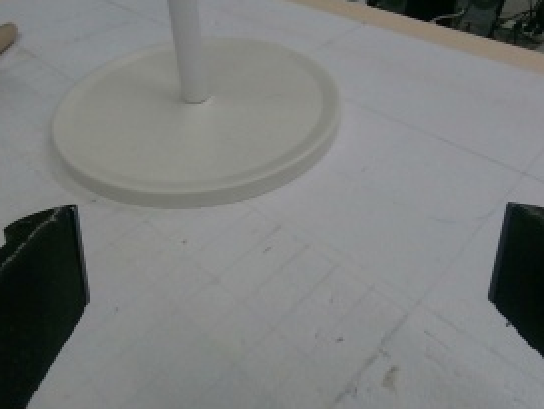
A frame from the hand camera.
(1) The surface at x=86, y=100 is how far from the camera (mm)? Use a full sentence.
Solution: The z-distance from the camera to the surface at x=86, y=100 is 313 mm.
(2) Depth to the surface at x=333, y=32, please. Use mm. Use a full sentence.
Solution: The surface at x=333, y=32 has a depth from the camera of 421 mm.
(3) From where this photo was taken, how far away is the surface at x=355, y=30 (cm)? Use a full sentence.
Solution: The surface at x=355, y=30 is at a depth of 42.3 cm.
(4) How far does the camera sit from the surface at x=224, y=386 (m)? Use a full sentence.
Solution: The z-distance from the camera to the surface at x=224, y=386 is 0.174 m.
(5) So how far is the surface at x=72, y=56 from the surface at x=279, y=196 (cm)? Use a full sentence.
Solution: The distance separating the surface at x=72, y=56 and the surface at x=279, y=196 is roughly 27.2 cm.
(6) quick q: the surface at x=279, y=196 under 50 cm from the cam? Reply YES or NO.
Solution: YES
